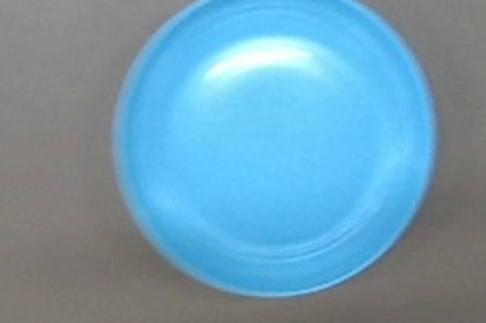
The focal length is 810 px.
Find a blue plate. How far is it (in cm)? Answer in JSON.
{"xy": [273, 137], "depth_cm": 52.4}
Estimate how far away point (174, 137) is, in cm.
52.7
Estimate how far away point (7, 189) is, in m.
0.55
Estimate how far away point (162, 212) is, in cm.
53.1
